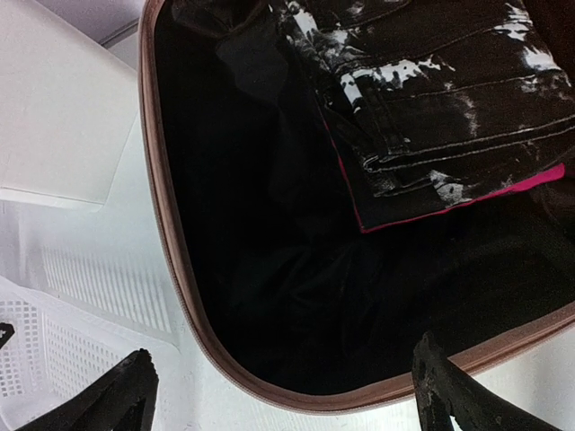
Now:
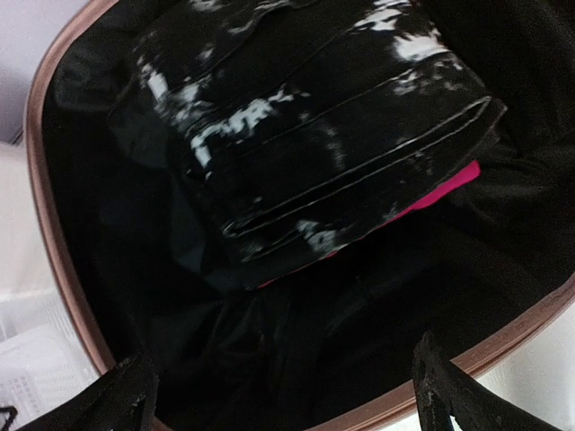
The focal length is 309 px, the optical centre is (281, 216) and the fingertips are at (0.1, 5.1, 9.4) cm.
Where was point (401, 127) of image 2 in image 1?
[523, 117]
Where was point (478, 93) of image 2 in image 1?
out of view
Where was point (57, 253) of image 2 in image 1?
[160, 167]
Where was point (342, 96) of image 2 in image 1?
[481, 79]
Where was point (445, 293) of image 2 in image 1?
[521, 270]
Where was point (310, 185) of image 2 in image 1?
[449, 142]
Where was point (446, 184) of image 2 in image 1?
[541, 175]
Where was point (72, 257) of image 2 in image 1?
[171, 172]
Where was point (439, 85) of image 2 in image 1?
[554, 93]
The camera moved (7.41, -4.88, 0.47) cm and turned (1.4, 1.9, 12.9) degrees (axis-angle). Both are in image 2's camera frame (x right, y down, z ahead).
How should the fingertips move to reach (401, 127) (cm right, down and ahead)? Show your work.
In image 1: (523, 117)
Lens distortion: too large to triangulate
Estimated depth ≈ 16.4 cm
Right of the camera ≈ 6.9 cm
Down from the camera ≈ -5.1 cm
From the fingertips = (right, down, depth) − fingertips = (6.9, -5.1, 16.4) − (0.1, 5.1, 9.4) = (6.8, -10.2, 7.0) cm
Between the fingers? no
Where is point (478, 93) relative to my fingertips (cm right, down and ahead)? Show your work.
In image 1: out of view, so can't triangulate
Estimated depth ≈ 14.3 cm
Right of the camera ≈ 11.3 cm
Down from the camera ≈ -7.1 cm
From the fingertips = (right, down, depth) − fingertips = (11.3, -7.1, 14.3) − (0.1, 5.1, 9.4) = (11.2, -12.2, 4.9) cm
Between the fingers? no
